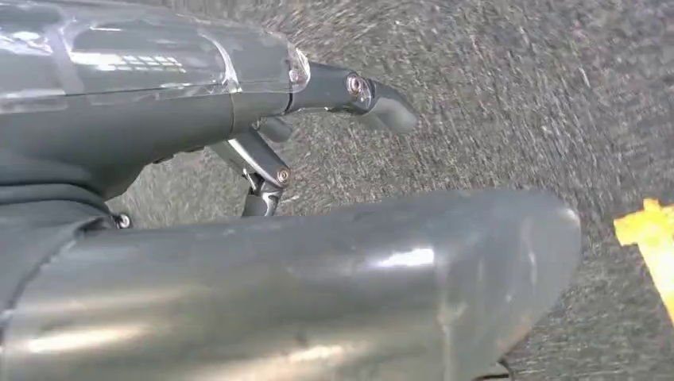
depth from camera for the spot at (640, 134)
Approximately 43.1 cm
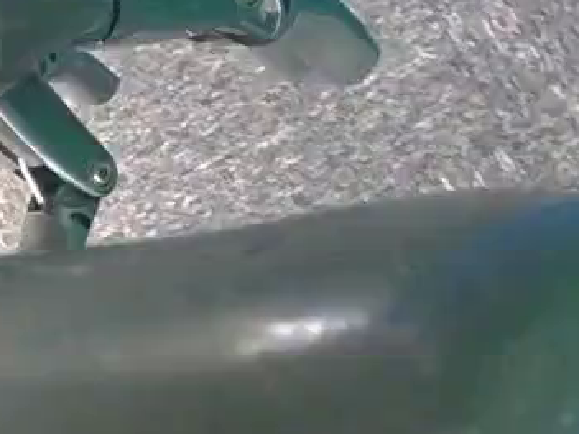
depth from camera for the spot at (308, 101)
Approximately 57.8 cm
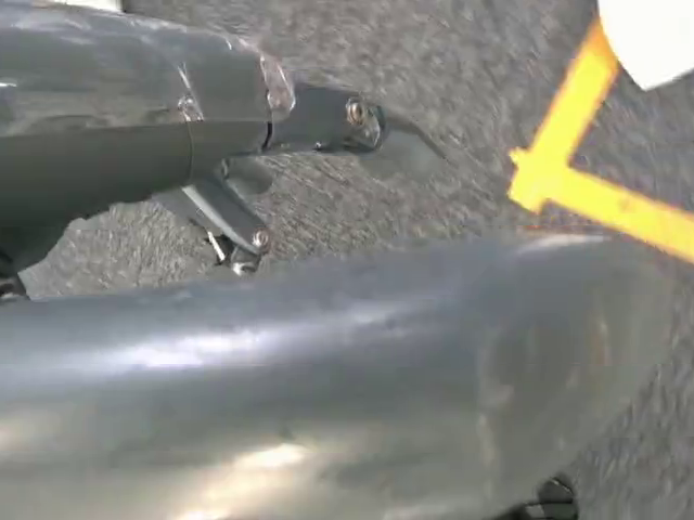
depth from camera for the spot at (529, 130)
Approximately 50.1 cm
